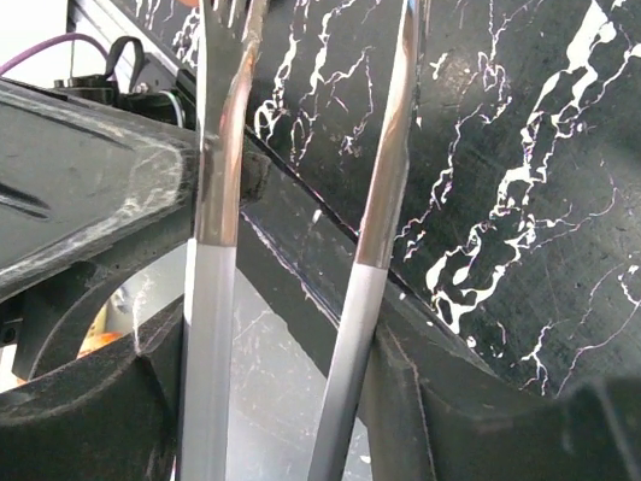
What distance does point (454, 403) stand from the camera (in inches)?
2.65

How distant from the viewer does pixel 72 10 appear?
69.8cm

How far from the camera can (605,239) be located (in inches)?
10.29

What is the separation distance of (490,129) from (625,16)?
0.081 m

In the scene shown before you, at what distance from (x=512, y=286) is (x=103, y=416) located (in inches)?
10.66

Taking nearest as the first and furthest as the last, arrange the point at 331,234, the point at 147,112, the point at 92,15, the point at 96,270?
the point at 96,270 → the point at 331,234 → the point at 147,112 → the point at 92,15

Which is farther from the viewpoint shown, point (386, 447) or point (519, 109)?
point (519, 109)

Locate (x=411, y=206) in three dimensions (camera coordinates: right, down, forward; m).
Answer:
(0.059, -0.022, 0.344)

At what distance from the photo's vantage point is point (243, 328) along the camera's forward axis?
1.717ft

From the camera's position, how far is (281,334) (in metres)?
0.475

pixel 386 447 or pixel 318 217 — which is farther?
pixel 318 217

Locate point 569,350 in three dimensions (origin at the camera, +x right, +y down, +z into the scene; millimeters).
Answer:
(135, 59, 285)

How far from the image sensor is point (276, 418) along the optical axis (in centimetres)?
51.1

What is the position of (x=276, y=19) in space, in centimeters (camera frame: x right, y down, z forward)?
(-3.5, -17.2, 40.7)

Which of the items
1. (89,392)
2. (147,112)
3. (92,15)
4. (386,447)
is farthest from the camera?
(92,15)

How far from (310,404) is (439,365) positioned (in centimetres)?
39.8

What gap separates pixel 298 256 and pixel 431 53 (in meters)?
0.198

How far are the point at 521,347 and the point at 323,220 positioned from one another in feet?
0.573

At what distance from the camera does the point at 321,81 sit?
0.383 meters

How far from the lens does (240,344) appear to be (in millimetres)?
535

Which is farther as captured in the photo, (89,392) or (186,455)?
(186,455)

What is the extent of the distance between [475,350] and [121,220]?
272 millimetres

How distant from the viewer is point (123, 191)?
105 mm
